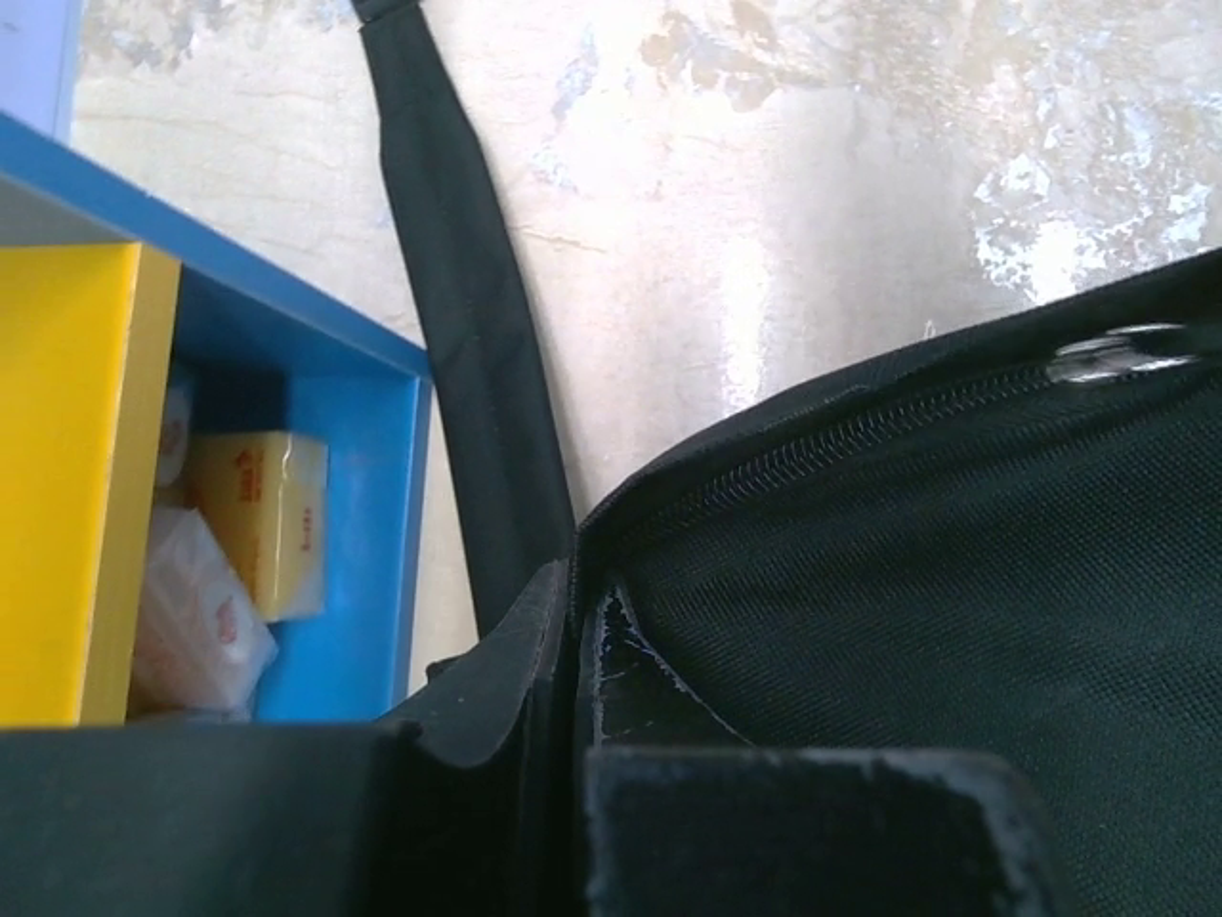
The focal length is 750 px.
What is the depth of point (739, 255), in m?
0.281
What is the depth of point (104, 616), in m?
0.159
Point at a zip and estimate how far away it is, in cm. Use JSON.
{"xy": [1135, 352], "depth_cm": 12.8}
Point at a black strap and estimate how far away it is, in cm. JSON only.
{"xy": [510, 488], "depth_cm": 28.6}
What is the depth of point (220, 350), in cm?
25.9
